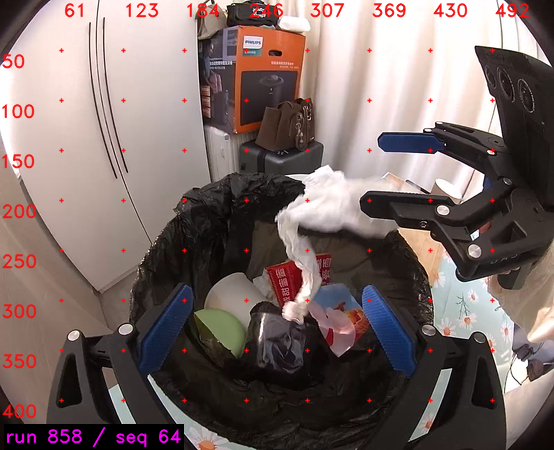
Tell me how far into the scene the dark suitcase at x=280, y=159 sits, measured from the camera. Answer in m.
0.904m.
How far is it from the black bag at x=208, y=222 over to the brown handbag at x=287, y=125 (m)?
0.801m.
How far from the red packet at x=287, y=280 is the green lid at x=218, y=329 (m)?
0.099m.
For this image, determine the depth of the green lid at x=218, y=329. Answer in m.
0.188m.
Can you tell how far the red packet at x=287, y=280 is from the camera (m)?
0.246m.
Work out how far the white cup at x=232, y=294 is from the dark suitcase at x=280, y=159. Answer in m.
0.758m.
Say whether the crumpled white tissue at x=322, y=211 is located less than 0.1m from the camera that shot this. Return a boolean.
False
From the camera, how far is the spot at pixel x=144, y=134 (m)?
0.807m.
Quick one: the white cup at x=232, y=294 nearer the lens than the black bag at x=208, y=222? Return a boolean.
False
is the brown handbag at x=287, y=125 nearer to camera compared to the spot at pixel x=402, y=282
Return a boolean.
False
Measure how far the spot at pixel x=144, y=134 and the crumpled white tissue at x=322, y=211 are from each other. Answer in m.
1.020m.
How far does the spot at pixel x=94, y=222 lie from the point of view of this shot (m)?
0.790m.
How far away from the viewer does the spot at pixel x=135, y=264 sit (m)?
1.118m.
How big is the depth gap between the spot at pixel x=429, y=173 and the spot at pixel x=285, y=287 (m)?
0.531m.
